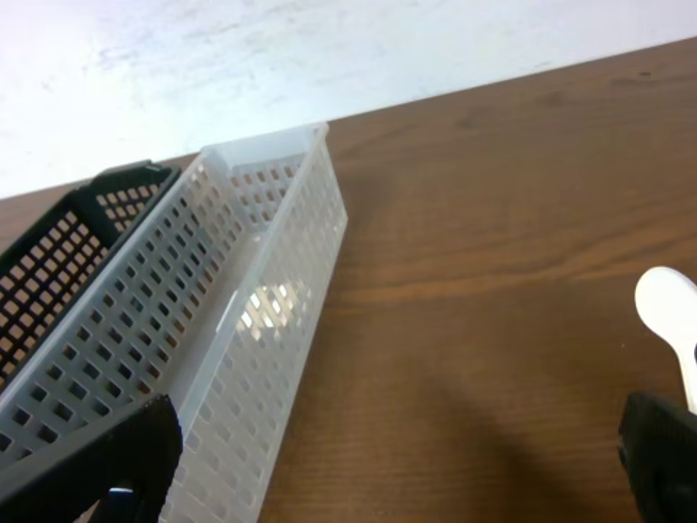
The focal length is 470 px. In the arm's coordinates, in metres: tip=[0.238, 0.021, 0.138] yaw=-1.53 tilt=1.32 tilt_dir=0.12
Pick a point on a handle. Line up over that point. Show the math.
Handle: pixel (696, 392)
Going straight down, the gripper lands: below the picture
Error right in the picture ≈ 0.113 m
Error up in the picture ≈ 0.086 m
Picture right, in the arm's axes = (cos(yaw), sin(yaw)) = (cos(-1.53), sin(-1.53)) = (0.041, -0.999)
Picture up, in the arm's axes = (-sin(yaw), cos(yaw)) = (0.999, 0.041)
Move = error right * picture right + error up * picture up = 0.113 * (0.041, -0.999) + 0.086 * (0.999, 0.041) = (0.091, -0.109) m
Goal = tip + move = (0.238, 0.021) + (0.091, -0.109) = (0.329, -0.088) m
Length of the move = sqrt(0.091^2 + (-0.109)^2) = 0.142 m
Lined up before the move (within 0.02 m)? 0.142 >= 0.02, so no
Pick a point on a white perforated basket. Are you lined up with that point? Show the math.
White perforated basket: pixel (189, 324)
Going straight down, the gripper lands: below the picture
Error right in the picture ≈ -0.195 m
Error up in the picture ≈ 0.189 m
Picture right, in the arm's axes = (cos(yaw), sin(yaw)) = (cos(-1.53), sin(-1.53)) = (0.041, -0.999)
Picture up, in the arm's axes = (-sin(yaw), cos(yaw)) = (0.999, 0.041)
Move = error right * picture right + error up * picture up = -0.195 * (0.041, -0.999) + 0.189 * (0.999, 0.041) = (0.181, 0.203) m
Goal = tip + move = (0.238, 0.021) + (0.181, 0.203) = (0.419, 0.224) m
Length of the move = sqrt(0.181^2 + 0.203^2) = 0.272 m
Lined up (within 0.02 m)? 0.272 >= 0.02, so no
